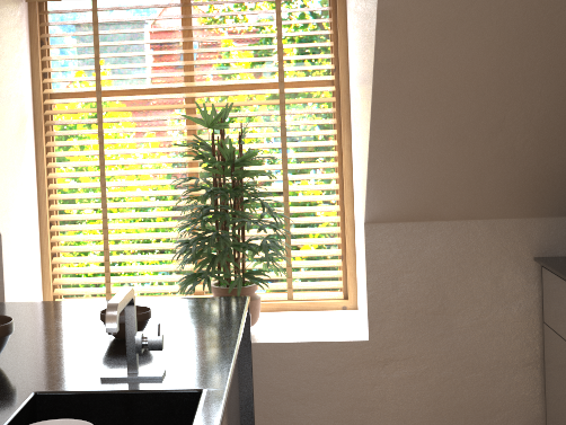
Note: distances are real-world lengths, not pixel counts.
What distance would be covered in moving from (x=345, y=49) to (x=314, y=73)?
0.62 feet

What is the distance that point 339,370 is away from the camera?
4013 millimetres

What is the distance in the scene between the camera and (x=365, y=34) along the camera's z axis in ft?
11.3

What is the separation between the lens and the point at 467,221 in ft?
13.0

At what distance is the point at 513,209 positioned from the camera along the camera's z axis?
12.8 ft

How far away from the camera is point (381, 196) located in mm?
3804

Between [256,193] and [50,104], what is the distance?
1120mm

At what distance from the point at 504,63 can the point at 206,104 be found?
5.40ft

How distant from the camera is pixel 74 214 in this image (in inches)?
179

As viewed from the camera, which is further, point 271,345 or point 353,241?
point 353,241

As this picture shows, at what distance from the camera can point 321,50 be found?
179 inches

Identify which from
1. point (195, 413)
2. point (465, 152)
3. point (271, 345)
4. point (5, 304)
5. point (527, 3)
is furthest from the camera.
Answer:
point (271, 345)

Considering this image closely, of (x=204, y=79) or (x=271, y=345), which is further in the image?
(x=204, y=79)

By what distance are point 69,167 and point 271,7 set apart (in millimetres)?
1177

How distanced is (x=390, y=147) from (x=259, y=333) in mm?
1071

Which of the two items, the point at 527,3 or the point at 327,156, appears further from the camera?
the point at 327,156

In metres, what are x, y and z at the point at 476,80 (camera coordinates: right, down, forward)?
(0.62, -0.43, 3.27)

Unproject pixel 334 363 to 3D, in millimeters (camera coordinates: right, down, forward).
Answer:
(198, 592, 4011)

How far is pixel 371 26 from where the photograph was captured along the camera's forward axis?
10.5 ft

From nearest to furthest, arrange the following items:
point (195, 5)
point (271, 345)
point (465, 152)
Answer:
point (465, 152) → point (271, 345) → point (195, 5)

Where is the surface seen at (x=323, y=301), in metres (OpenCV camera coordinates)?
(0.18, 0.40, 4.60)

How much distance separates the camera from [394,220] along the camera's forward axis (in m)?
3.94

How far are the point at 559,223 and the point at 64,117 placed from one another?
2223mm
